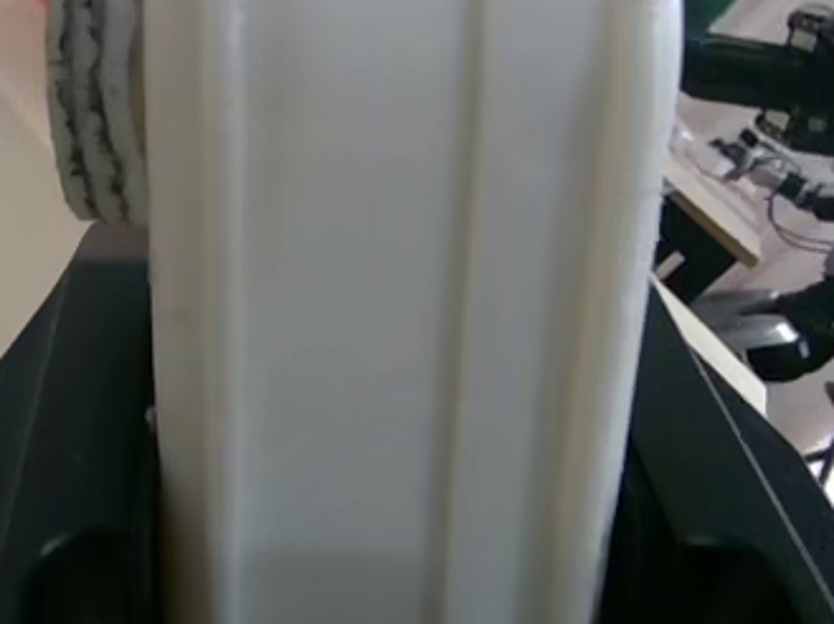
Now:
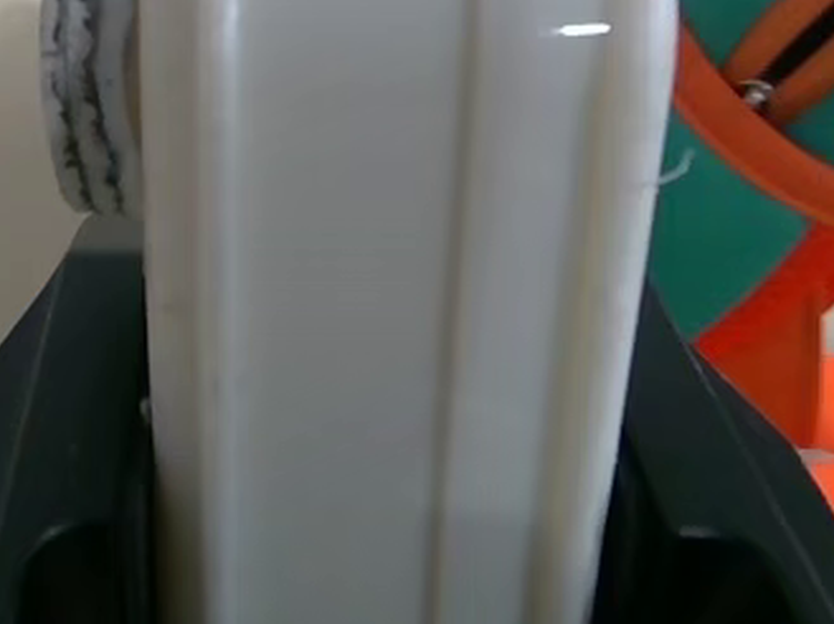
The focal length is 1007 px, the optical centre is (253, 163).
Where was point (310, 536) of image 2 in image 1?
moved
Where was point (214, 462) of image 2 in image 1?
moved
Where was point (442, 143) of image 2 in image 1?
moved
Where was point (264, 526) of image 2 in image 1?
moved
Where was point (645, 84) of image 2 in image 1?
on the gripper
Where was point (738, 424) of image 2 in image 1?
on the gripper
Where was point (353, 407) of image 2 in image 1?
moved
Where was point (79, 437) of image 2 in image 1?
on the gripper
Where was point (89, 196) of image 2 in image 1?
on the gripper
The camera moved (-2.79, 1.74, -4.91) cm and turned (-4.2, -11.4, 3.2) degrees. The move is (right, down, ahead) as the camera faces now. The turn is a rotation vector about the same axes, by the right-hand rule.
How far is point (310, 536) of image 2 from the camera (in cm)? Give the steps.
In image 1: it moved, so can't triangulate
Depth by eye: about 5.9 cm
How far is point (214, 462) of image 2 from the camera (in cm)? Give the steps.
In image 1: it moved, so can't triangulate
Depth by eye: about 6.0 cm
